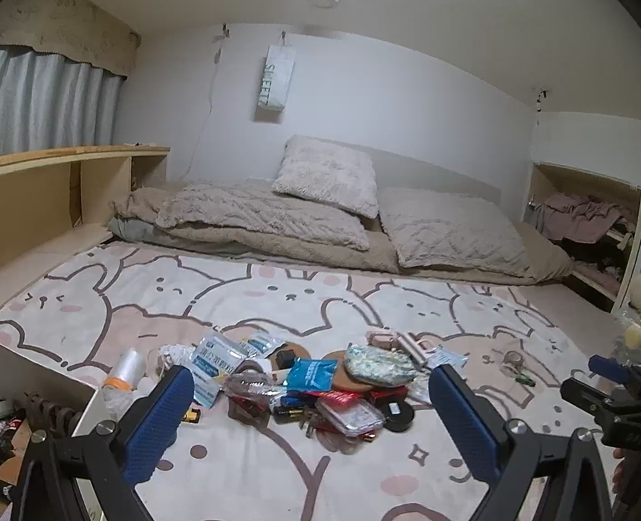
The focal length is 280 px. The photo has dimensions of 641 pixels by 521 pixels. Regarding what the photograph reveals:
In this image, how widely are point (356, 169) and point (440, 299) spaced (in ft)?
1.889

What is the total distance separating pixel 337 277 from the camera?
0.767 metres

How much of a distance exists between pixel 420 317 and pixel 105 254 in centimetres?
84.1

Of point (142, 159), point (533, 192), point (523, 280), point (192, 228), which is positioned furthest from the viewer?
point (533, 192)

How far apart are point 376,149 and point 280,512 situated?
1.293 m

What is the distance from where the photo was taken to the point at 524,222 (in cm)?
138.6

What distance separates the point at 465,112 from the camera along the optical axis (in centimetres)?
116.6

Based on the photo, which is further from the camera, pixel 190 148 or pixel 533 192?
pixel 533 192

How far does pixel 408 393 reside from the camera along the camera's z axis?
1.226 ft

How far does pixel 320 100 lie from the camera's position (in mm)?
1098

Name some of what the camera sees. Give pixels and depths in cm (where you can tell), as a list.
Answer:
- clear plastic case [351,415]
- blue foil packet [311,373]: 35.4 cm
- open cream-sided container [34,380]

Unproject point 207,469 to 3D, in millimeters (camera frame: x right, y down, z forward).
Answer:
(-119, 218, 217)

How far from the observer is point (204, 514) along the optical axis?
16.1 centimetres

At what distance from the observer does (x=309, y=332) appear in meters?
0.510

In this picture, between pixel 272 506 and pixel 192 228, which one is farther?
pixel 192 228

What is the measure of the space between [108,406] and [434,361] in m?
0.492

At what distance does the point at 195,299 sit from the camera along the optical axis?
545 millimetres

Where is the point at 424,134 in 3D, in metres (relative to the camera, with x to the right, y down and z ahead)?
(0.502, -0.618, 1.195)
